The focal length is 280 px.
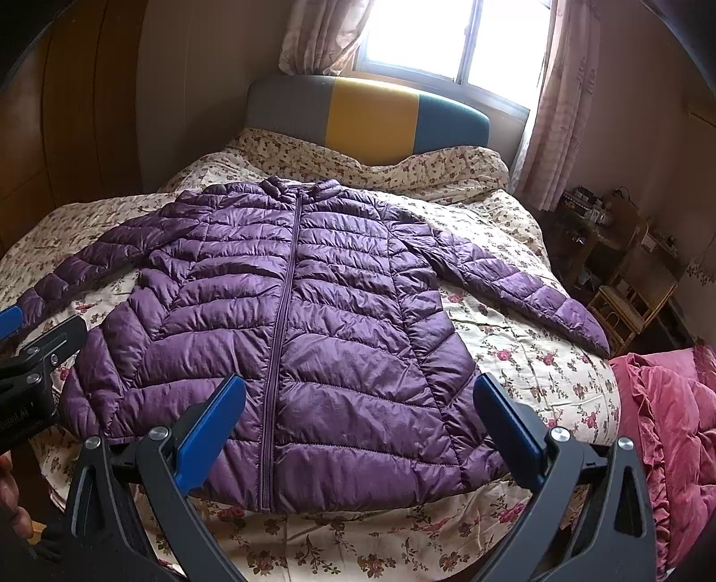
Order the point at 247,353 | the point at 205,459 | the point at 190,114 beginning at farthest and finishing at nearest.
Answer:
1. the point at 190,114
2. the point at 247,353
3. the point at 205,459

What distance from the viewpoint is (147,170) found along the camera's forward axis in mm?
1326

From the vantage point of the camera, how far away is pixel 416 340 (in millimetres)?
306

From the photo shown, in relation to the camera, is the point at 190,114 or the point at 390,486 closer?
the point at 390,486

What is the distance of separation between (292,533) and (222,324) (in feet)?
0.710

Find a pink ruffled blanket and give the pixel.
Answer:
[666, 425]

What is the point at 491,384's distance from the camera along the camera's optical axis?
0.321ft

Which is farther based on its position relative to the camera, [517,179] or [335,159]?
[517,179]

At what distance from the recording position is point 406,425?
217 mm

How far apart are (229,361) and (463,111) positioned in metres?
1.358

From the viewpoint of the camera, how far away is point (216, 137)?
125.8 centimetres

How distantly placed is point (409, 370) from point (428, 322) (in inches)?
3.24

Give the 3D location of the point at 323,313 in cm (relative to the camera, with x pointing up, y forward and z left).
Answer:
(-1.4, 30.5, 3.8)

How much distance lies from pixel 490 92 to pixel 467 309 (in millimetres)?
1506

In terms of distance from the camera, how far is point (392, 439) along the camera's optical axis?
0.670 ft

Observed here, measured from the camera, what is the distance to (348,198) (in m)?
0.552

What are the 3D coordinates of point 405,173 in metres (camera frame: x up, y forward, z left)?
(0.529, 1.059, -0.201)

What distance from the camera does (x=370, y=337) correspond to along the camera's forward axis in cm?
29.2
